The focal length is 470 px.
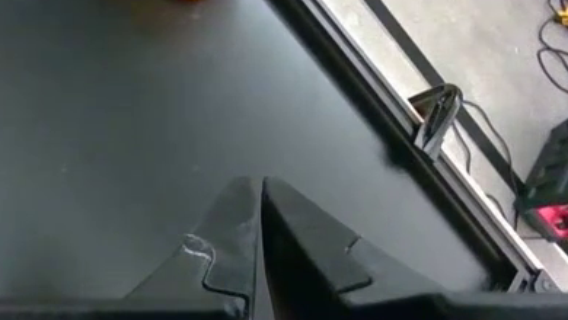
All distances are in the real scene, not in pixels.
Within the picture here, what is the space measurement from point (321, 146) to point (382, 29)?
1410 millimetres

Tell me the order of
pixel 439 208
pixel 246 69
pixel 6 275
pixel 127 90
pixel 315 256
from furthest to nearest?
pixel 439 208 > pixel 246 69 > pixel 127 90 > pixel 6 275 > pixel 315 256

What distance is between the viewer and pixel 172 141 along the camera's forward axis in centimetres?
32.4

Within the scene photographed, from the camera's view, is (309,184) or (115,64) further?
(309,184)

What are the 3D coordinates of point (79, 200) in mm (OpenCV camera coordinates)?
(-127, 25, 285)

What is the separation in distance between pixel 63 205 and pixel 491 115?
5.952 feet

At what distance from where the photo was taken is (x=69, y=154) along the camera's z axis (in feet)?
0.94

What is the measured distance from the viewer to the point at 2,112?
273 mm

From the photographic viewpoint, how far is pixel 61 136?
0.29 m

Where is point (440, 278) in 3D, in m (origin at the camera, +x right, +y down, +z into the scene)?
(0.124, 0.095, 0.408)

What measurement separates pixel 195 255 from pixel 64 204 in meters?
0.24

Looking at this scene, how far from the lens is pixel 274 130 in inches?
14.43

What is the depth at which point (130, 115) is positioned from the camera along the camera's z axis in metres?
0.31

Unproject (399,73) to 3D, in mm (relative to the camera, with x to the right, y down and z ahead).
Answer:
(392, -300, 1671)

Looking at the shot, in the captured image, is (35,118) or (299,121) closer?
(35,118)

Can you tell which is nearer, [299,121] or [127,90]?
[127,90]

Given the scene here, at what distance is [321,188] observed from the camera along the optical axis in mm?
374

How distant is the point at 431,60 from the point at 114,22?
5.270 ft

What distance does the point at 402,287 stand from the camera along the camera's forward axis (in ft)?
0.21

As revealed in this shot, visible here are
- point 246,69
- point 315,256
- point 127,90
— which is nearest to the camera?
point 315,256

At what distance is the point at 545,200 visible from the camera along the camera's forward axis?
167.9 cm

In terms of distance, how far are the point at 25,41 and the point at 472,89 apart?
177.6cm

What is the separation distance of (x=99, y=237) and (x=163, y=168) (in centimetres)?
6.2
